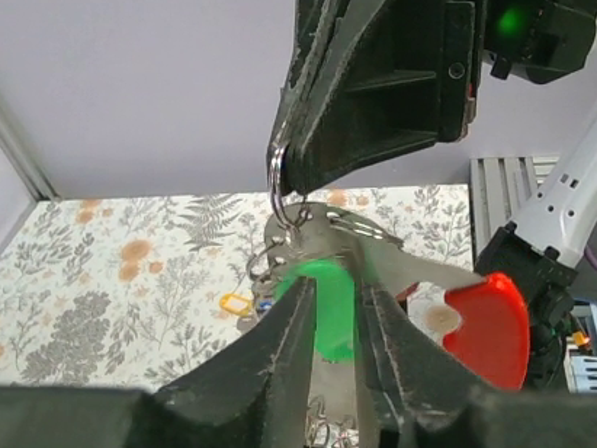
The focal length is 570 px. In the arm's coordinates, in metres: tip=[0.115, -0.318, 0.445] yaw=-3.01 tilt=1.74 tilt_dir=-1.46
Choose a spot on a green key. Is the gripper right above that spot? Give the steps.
Green key: pixel (333, 281)
Spot straight below the gripper: (330, 292)
Gap right in the picture ≈ 0.001 m
Gap up in the picture ≈ 0.003 m
Picture right, in the arm's axes = (cos(yaw), sin(yaw)) = (cos(-3.01), sin(-3.01)) = (-0.991, -0.131)
Picture up, in the arm's axes = (-sin(yaw), cos(yaw)) = (0.131, -0.991)
Move = gap right · picture right + gap up · picture up = 0.001 · (-0.991, -0.131) + 0.003 · (0.131, -0.991) = (-0.001, -0.003) m
New position = tip + move = (0.115, -0.318) + (-0.001, -0.003) = (0.114, -0.321) m
Length of the move = √((-0.001)² + (-0.003)²) = 0.003 m
Lined up (within 0.02 m)? 0.003 < 0.02, so yes
